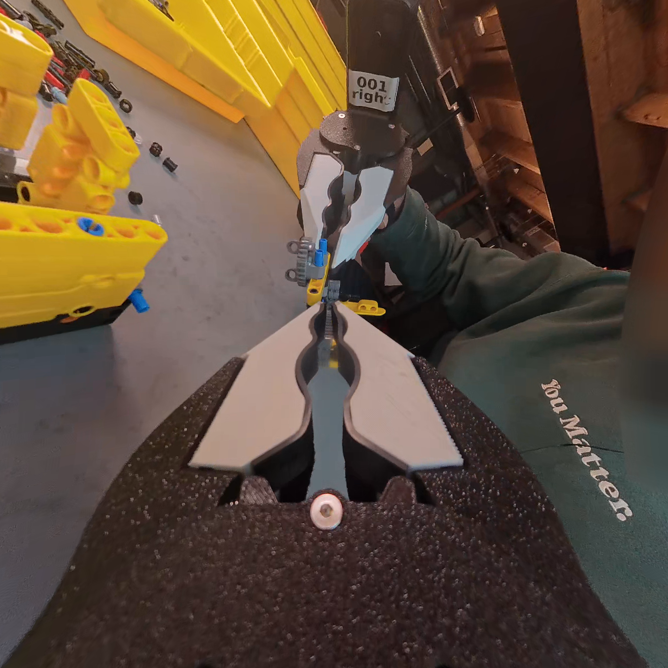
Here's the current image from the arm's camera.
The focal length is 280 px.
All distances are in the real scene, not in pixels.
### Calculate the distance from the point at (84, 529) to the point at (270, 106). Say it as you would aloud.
Four hundred fifty-six millimetres

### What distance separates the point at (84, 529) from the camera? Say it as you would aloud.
Ninety-four millimetres

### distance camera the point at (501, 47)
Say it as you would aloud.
Four thousand ninety millimetres

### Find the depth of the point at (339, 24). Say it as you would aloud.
Three thousand six hundred fifty-one millimetres

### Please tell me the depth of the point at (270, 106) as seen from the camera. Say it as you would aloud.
Three hundred sixty-eight millimetres

